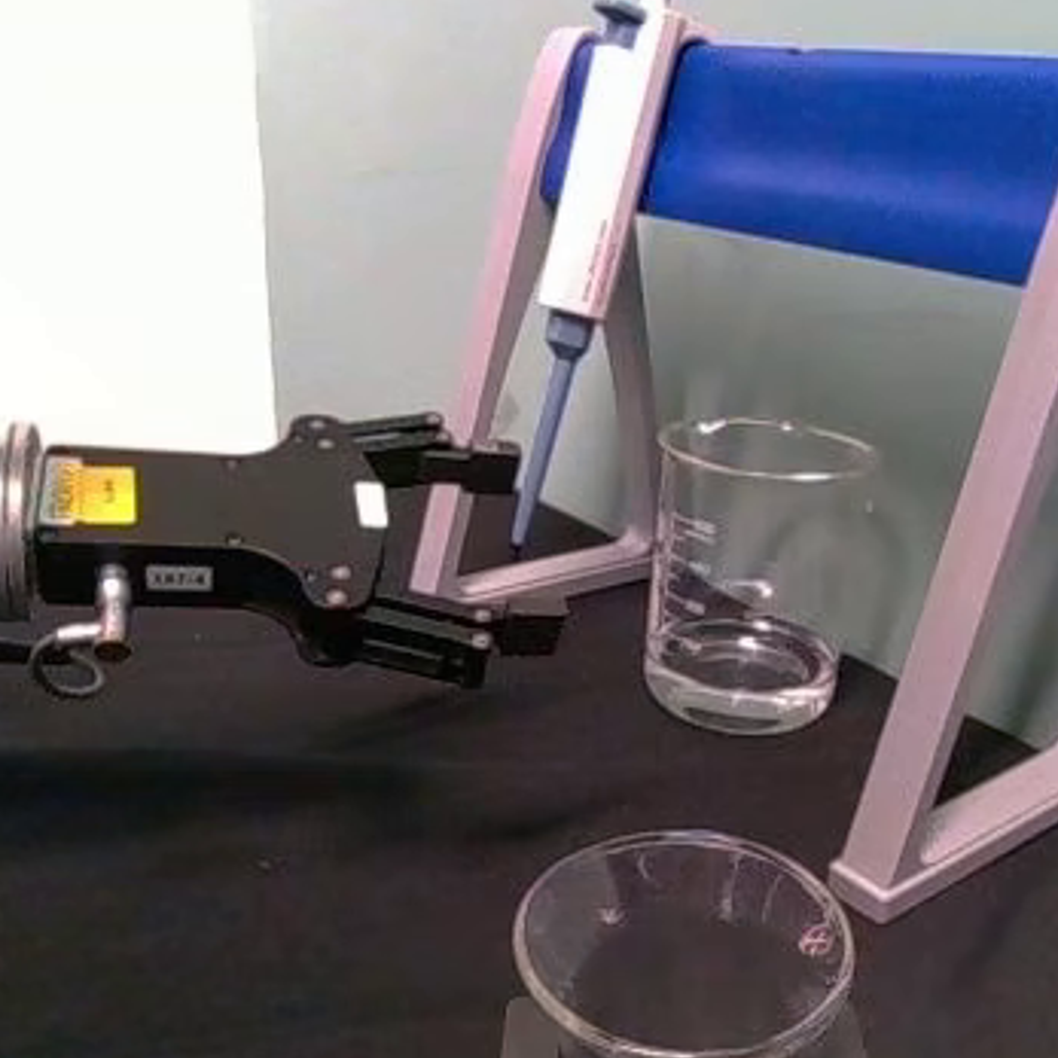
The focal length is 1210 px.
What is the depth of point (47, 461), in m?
0.337
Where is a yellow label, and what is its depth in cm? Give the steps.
Pixel: (92, 492)
Endpoints: (56, 492), (135, 492)
Span in the image = 135 − 56 = 79 px
Physical span ≈ 2.1 cm
Distance from the camera = focal length × physical span / span in the image = 1210 × 2.1 / 79 = 32.2 cm
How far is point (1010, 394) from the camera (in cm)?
36.4
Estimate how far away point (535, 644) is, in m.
0.358
